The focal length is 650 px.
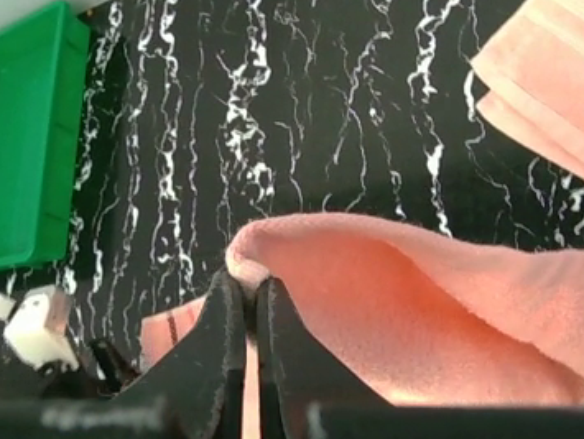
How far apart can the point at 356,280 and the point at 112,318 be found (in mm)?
613

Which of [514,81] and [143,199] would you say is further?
[143,199]

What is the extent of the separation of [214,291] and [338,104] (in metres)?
0.54

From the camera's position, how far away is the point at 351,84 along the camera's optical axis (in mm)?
640

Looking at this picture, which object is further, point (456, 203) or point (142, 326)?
point (142, 326)

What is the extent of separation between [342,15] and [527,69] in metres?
0.21

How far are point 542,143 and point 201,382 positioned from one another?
19.34 inches

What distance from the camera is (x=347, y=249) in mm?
179

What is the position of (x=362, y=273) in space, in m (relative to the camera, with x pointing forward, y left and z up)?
(0.184, -0.020, -0.015)

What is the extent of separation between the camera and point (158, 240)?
28.86 inches

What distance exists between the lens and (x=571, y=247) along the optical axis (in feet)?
1.62

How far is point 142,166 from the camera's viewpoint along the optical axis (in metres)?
0.78

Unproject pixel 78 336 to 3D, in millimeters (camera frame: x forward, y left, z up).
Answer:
(768, 258, -141)

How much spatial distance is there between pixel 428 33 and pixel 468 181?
0.15m

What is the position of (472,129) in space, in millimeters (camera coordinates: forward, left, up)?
(561, -155, 78)

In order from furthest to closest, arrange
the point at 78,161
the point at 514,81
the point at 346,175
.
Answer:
1. the point at 78,161
2. the point at 346,175
3. the point at 514,81

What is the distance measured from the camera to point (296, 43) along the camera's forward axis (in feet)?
2.27

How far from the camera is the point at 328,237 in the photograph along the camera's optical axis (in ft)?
0.57

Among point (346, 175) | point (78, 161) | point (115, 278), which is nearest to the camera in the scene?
point (346, 175)

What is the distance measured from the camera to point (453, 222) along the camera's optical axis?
0.55 m

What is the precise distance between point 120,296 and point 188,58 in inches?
11.79

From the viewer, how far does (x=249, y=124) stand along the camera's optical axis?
0.70 meters

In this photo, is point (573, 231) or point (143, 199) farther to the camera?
point (143, 199)
